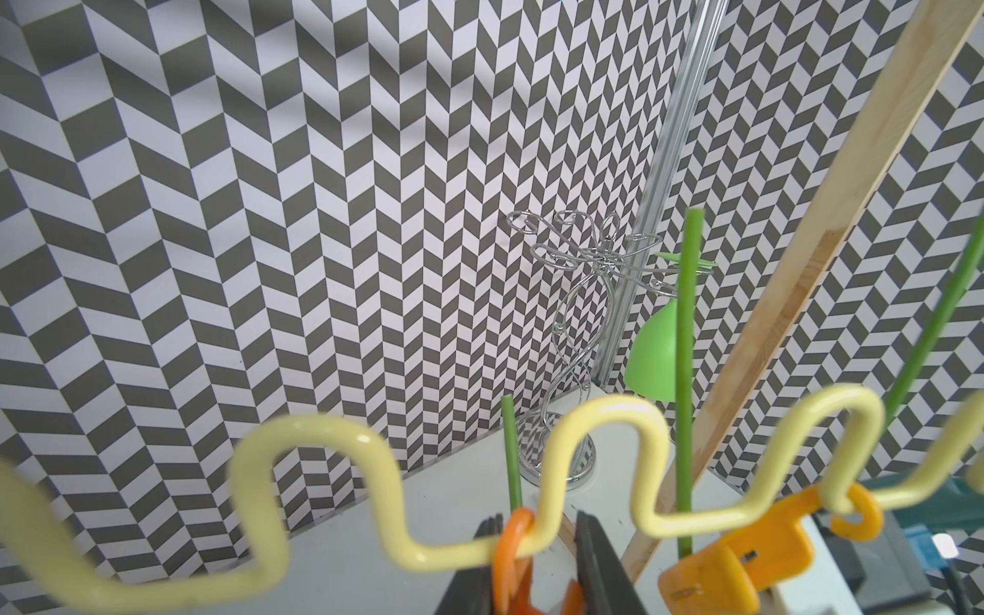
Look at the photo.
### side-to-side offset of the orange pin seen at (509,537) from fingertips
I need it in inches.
left by 0.1

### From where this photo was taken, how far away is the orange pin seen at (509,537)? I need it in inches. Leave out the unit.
3.0

